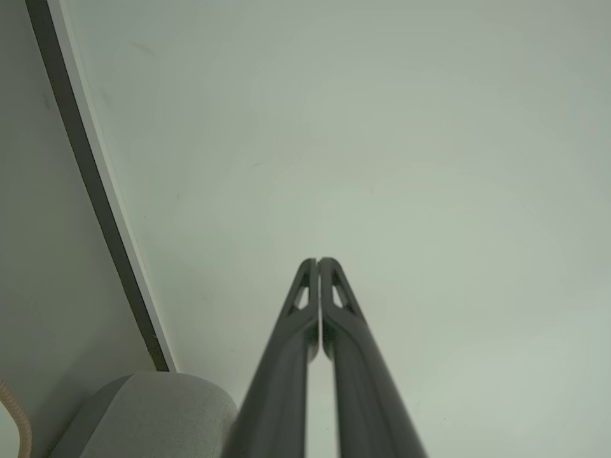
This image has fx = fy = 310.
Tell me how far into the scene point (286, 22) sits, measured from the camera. Approx. 51.1cm
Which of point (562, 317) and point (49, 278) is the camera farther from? Point (562, 317)
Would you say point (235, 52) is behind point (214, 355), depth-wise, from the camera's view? No
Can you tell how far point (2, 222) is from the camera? Approx. 48.3cm
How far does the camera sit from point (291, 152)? Approx. 61.1cm
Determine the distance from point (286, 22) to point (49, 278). Approx. 62.2cm
